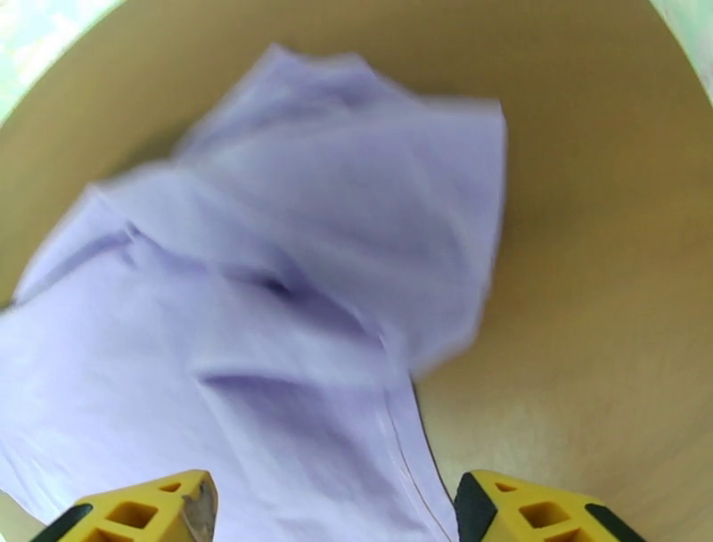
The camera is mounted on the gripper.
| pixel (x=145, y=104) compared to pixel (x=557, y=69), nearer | Pixel (x=557, y=69). |
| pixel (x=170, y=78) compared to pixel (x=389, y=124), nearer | Pixel (x=389, y=124). |
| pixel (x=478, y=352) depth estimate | 17 cm. |
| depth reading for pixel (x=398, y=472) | 18 cm. |
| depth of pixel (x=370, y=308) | 18 cm. |
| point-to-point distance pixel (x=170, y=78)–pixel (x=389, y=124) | 15 cm. |
